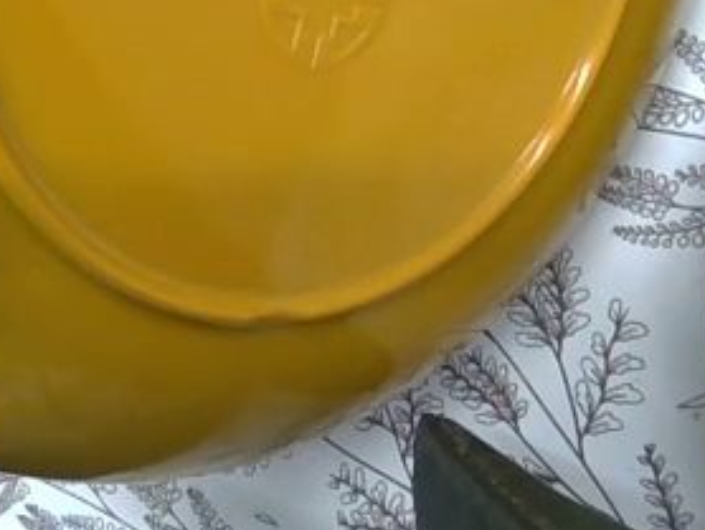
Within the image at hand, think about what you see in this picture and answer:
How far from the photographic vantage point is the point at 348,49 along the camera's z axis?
0.359ft

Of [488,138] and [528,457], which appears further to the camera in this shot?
[528,457]

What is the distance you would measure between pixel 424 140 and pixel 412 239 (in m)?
0.01

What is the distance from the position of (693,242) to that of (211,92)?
0.09 meters

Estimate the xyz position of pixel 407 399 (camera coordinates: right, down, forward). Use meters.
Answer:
(0.009, 0.024, 0.183)

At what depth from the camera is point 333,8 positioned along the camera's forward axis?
107 mm

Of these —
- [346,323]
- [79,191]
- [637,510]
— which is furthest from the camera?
[637,510]

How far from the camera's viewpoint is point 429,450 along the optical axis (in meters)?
0.14

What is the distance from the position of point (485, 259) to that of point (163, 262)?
47 mm

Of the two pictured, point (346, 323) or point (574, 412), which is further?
point (574, 412)

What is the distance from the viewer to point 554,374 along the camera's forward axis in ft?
0.57

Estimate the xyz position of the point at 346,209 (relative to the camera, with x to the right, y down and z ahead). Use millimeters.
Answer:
(-1, -6, 115)

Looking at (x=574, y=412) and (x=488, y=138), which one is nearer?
(x=488, y=138)

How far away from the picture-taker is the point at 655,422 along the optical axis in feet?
0.55

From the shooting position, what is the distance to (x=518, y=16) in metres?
0.12

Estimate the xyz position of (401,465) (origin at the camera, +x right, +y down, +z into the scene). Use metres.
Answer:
(0.009, 0.037, 0.183)

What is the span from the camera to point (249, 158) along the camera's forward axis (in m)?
0.10

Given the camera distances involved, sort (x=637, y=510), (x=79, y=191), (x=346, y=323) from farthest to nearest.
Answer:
(x=637, y=510)
(x=346, y=323)
(x=79, y=191)

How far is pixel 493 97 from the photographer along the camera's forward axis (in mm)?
123

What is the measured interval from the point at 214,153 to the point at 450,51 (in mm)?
32

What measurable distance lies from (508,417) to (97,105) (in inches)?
4.12

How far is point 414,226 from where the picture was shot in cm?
12.1

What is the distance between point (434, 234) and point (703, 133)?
6.3 centimetres
